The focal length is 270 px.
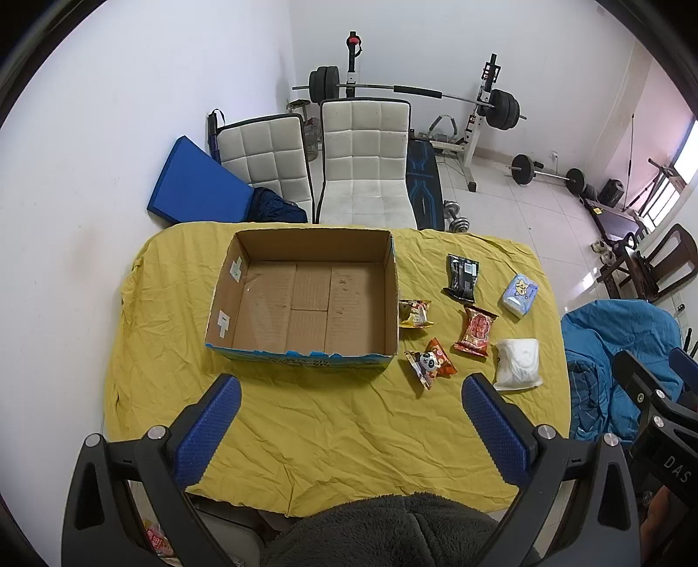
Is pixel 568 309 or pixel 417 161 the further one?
pixel 417 161

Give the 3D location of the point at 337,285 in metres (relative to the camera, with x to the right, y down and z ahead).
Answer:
(-0.030, -0.023, 0.582)

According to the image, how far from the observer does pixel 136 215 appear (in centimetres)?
57.6

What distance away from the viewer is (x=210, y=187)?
0.821m

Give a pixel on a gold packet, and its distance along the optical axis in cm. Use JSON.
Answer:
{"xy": [415, 313], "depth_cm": 52.0}

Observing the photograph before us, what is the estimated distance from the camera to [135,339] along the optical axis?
505 mm

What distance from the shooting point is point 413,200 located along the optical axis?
61.36 inches

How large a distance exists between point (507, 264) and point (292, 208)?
85.5 cm

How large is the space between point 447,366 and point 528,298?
272 mm

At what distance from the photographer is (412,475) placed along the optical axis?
39.9 cm

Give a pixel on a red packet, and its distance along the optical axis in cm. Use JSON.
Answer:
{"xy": [476, 331], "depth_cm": 51.2}

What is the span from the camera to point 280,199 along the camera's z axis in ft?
3.545

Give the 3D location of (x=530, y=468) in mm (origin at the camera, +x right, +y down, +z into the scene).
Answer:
(58, 55, 58)

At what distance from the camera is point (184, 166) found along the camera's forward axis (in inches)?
27.19

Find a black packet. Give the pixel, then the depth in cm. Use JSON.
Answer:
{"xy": [462, 276], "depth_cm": 58.9}

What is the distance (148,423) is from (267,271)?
461 mm

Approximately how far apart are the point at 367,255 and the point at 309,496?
50.9 cm

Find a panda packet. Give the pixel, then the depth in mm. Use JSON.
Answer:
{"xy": [429, 362], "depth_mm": 464}

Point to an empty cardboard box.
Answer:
(244, 344)

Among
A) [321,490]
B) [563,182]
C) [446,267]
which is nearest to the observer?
[321,490]

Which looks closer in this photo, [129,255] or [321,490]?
[321,490]

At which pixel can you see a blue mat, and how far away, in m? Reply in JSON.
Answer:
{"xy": [196, 187], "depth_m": 0.757}

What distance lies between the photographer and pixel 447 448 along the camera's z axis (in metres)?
0.425
